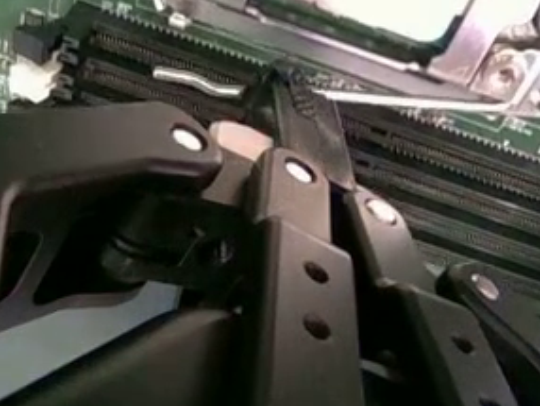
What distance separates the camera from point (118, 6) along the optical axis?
0.165 metres

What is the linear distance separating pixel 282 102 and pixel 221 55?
3.0 centimetres

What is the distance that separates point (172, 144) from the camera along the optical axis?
0.357 ft

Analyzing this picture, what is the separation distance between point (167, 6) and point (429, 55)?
0.056 m

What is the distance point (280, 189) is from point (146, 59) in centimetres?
7.3

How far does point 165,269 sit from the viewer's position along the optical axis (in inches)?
4.35

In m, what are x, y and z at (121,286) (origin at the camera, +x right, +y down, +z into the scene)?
(-0.022, 0.012, 0.110)

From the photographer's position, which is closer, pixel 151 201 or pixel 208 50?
pixel 151 201

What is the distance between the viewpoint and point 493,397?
8.9 cm

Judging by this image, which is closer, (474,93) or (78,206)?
(78,206)

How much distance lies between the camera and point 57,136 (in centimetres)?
9.6

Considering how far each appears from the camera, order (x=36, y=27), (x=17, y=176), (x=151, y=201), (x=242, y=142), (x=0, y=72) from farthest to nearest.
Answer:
1. (x=0, y=72)
2. (x=36, y=27)
3. (x=242, y=142)
4. (x=151, y=201)
5. (x=17, y=176)

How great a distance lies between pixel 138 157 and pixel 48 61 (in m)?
0.072

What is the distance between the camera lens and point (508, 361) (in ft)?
0.367

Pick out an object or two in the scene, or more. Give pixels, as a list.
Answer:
- thin wire lever (197,78)

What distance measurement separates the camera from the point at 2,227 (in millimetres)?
78

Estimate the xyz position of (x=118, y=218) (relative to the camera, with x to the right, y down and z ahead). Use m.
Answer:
(-0.022, 0.002, 0.106)

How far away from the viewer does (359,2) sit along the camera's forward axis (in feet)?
0.482
